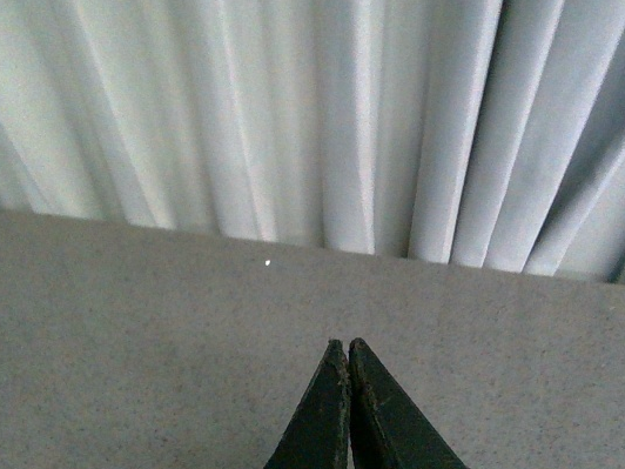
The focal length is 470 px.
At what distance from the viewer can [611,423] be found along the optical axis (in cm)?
35.7

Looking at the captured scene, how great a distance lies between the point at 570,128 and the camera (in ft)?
1.316

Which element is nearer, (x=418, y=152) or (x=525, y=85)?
(x=525, y=85)

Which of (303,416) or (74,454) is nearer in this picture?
(303,416)

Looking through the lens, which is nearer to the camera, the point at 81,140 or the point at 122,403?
the point at 122,403

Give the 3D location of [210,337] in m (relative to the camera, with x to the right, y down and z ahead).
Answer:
(-0.098, 0.100, 0.450)

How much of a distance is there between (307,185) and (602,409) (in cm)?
35.3

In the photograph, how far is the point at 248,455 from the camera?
1.123ft

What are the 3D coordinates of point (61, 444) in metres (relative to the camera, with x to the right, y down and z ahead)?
(-0.194, 0.163, 0.352)

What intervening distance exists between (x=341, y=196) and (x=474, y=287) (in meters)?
0.174

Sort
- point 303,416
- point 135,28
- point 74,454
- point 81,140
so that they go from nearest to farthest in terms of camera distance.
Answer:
point 303,416 < point 74,454 < point 135,28 < point 81,140

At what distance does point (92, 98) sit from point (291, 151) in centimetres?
23.3

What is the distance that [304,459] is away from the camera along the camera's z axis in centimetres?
6.5

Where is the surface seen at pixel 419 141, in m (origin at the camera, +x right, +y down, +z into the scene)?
(0.109, -0.094, 0.480)

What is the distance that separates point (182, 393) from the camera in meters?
0.392

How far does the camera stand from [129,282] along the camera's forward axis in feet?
1.741

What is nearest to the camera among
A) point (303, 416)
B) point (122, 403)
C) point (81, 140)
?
point (303, 416)

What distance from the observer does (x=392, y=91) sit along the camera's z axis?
0.462 meters

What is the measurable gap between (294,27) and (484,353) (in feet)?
1.157

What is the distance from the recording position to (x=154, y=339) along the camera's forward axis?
1.476ft

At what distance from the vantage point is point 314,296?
0.502 meters

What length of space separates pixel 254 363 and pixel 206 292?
0.125 meters

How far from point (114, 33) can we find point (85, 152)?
0.178 meters
